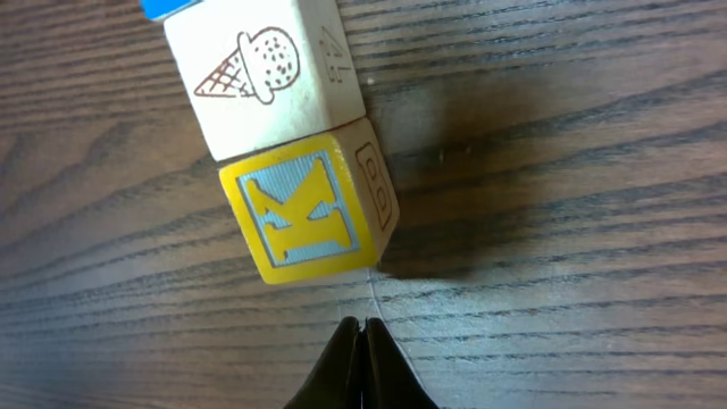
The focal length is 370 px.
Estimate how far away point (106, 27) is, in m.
0.112
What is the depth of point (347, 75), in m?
0.090
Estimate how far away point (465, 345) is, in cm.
11.6
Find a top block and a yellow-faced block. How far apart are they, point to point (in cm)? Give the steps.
Top block: at (261, 50), depth ~ 7.3 cm
Yellow-faced block: at (309, 191), depth ~ 8.0 cm
Offset in the image plane ~ 2.9 cm
Depth offset = 8.0 - 7.3 = 0.7 cm
Straight-line distance = sqrt(offset in the image plane**2 + depth offset**2) = sqrt(2.9**2 + 0.7**2) = 3.0 cm
